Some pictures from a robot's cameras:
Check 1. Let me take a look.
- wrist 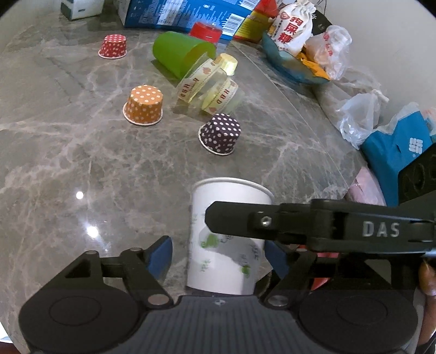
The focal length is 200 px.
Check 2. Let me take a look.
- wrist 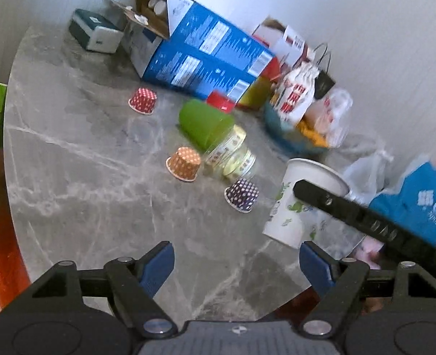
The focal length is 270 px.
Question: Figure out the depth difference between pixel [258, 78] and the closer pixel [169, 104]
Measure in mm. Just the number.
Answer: 232

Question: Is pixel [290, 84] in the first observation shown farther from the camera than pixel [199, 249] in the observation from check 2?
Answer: yep

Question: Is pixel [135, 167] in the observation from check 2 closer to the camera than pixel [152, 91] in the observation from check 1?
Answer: nope

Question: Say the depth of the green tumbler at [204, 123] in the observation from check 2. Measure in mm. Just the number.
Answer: 454

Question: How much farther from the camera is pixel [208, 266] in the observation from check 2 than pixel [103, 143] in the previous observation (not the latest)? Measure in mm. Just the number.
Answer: 102

